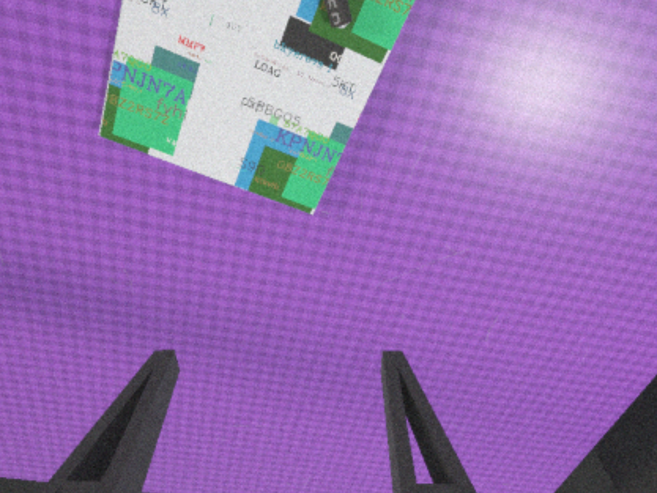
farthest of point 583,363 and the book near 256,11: point 583,363
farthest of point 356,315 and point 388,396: point 356,315
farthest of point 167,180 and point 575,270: point 575,270
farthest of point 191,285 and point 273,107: point 191,285
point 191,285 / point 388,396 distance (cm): 26.3
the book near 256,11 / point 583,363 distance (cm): 34.5
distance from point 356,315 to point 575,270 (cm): 15.3
